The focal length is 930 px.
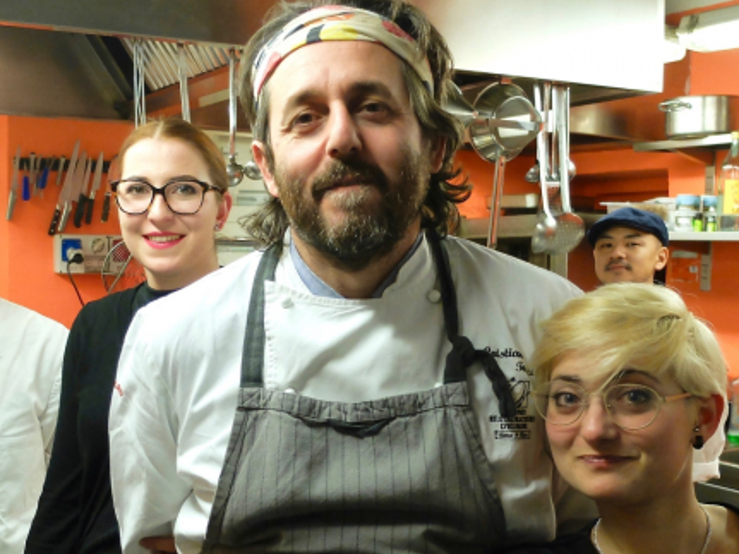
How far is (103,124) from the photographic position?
402cm

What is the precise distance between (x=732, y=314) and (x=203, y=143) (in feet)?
12.1

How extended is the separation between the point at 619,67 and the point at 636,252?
81 centimetres

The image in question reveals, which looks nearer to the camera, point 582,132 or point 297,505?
point 297,505

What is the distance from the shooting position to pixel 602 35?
228 cm

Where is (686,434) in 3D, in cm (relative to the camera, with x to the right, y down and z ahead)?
(36, 18, 108)

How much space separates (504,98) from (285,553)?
1.13 metres

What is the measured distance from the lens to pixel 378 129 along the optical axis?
43.5 inches

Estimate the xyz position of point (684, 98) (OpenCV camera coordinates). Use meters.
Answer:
(1.36, -0.77, 4.22)

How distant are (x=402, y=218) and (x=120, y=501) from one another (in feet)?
1.84

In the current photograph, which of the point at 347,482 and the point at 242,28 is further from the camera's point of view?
the point at 242,28

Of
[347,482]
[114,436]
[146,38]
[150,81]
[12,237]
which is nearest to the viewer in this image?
[347,482]

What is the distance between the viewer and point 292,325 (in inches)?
44.5

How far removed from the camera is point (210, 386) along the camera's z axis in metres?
1.15

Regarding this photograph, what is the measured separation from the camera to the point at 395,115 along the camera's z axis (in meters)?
1.13

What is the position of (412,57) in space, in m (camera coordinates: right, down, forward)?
(0.05, -0.27, 1.16)

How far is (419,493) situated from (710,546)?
1.17ft

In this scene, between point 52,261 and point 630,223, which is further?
point 52,261

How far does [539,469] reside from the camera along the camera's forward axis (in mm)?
1125

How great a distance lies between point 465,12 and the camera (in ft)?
6.90

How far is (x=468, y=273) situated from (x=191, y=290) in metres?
0.36

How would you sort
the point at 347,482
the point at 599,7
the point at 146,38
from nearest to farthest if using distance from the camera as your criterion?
1. the point at 347,482
2. the point at 146,38
3. the point at 599,7

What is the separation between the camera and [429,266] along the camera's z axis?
1.18 metres
